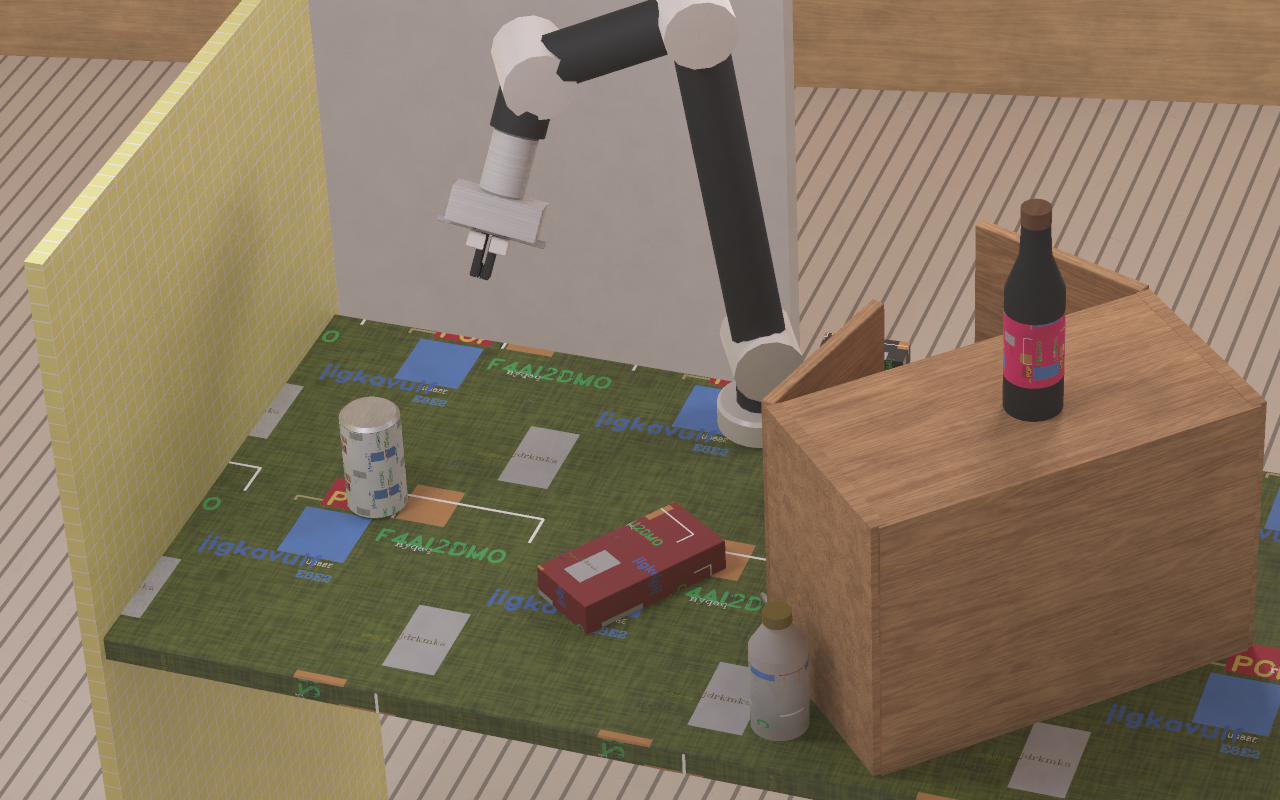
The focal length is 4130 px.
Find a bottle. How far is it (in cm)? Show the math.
Pixel: (1034, 322)
Opposite edges: (1004, 310), (1065, 310)
Apparent span = 1065 - 1004 = 61 px
True span ≈ 5.9 cm
Distance from the camera = focal length × true span / apparent span = 4130 × 5.9 / 61 = 399.5 cm
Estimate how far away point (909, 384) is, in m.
4.11
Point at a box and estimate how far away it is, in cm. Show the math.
Pixel: (631, 567)
Opposite edges: (553, 604), (710, 529)
Apparent span = √((710 - 553)² + (604 - 529)²) = 174 px
True span ≈ 18.9 cm
Distance from the camera = focal length × true span / apparent span = 4130 × 18.9 / 174 = 448.6 cm
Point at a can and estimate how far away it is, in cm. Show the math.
Pixel: (373, 457)
Opposite edges: (367, 397), (379, 518)
Apparent span = √((379 - 367)² + (518 - 397)²) = 122 px
True span ≈ 13.4 cm
Distance from the camera = focal length × true span / apparent span = 4130 × 13.4 / 122 = 453.6 cm
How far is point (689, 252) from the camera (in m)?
5.71
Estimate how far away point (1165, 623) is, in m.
4.16
